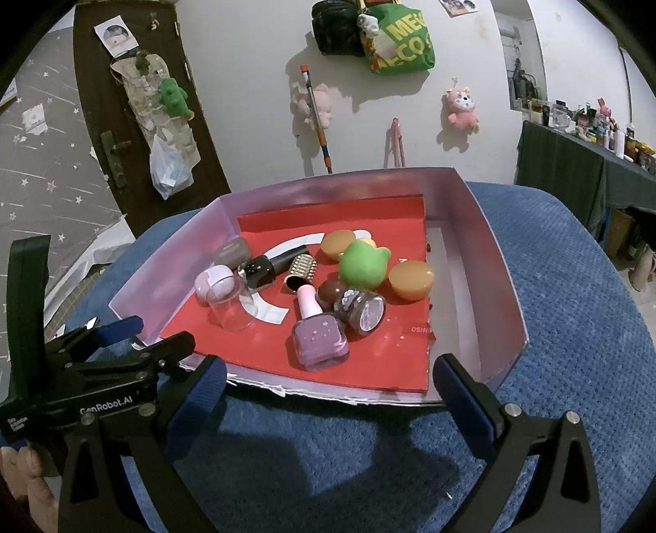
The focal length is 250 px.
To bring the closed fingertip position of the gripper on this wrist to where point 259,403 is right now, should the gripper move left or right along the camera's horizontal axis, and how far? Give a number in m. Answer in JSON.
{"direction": "left", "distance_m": 0.050}

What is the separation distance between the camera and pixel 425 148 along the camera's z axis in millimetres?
1153

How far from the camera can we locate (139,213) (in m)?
0.797

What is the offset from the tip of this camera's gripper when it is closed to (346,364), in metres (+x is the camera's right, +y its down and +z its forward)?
(0.011, 0.018, 0.037)

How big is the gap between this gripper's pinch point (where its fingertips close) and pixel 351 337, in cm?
5.6

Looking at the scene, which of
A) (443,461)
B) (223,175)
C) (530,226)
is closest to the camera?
(443,461)

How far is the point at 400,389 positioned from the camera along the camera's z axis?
0.466 feet

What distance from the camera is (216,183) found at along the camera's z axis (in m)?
1.347

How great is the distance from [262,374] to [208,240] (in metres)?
0.220

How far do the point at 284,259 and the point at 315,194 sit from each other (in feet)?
0.314

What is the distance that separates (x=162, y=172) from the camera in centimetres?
82.9

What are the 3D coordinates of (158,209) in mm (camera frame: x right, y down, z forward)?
(-767, -339, 906)

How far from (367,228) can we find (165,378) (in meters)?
0.268

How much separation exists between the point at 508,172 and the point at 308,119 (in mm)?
1188

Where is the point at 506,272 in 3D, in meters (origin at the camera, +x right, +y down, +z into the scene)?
(0.092, -0.006, 0.107)

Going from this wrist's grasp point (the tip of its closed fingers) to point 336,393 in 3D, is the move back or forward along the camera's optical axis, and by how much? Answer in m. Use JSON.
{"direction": "forward", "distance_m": 0.022}

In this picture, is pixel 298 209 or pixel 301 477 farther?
pixel 298 209

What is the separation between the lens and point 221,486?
11.1 cm

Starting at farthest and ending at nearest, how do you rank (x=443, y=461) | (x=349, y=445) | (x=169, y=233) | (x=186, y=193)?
(x=186, y=193), (x=169, y=233), (x=349, y=445), (x=443, y=461)

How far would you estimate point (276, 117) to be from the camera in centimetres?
115.1

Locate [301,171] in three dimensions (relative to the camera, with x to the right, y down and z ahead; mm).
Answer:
(-161, -669, 1372)

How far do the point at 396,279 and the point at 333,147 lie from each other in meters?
1.293

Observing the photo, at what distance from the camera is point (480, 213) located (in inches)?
5.92

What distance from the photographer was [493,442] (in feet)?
0.177

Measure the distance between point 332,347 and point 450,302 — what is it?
10.3cm

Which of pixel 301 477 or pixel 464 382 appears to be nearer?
pixel 464 382
